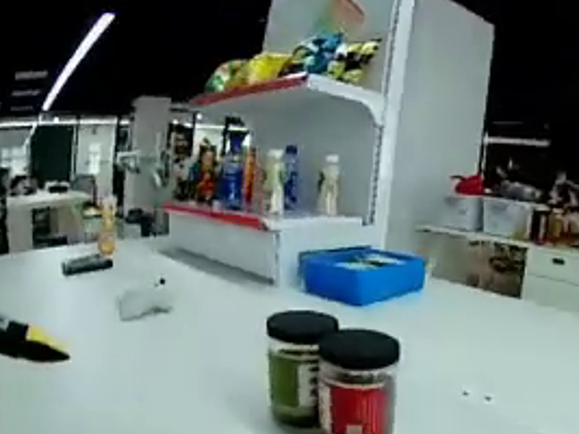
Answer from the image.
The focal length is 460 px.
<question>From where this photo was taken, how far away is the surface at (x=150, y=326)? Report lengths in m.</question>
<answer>around 0.85 metres</answer>
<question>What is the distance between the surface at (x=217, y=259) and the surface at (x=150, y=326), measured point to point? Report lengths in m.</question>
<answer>around 0.56 metres</answer>
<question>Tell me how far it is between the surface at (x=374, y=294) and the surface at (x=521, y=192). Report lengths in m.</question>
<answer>around 2.01 metres</answer>
